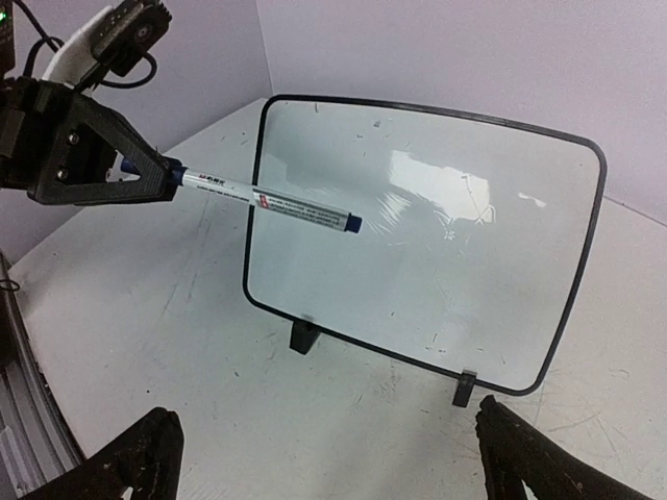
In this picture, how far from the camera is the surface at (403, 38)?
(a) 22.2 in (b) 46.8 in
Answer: a
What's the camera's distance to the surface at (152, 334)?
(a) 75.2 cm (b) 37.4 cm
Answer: b
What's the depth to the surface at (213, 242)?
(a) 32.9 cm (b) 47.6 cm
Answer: b
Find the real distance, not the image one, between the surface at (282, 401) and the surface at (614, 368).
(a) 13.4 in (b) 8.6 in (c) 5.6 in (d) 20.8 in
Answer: a
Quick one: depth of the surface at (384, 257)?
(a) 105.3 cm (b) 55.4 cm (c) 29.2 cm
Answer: c
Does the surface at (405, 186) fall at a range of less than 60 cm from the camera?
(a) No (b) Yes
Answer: b
